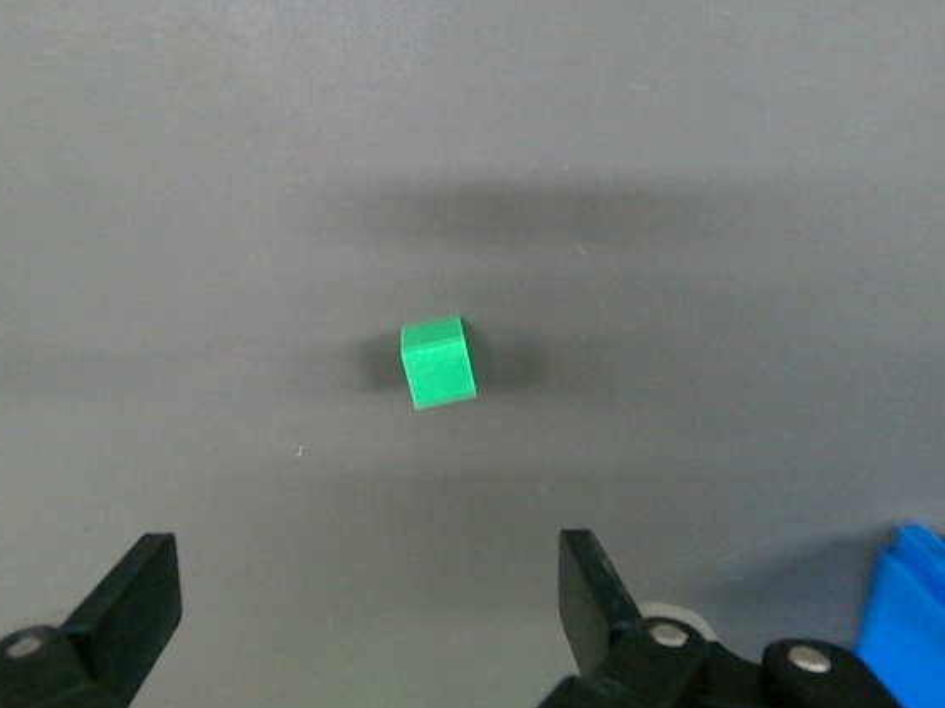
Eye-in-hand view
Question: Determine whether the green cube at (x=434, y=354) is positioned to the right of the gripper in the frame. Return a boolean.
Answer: true

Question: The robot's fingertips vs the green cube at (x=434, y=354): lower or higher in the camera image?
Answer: lower

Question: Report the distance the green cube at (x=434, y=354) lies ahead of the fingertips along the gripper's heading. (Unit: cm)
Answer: 19

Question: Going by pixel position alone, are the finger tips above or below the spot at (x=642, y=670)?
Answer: above

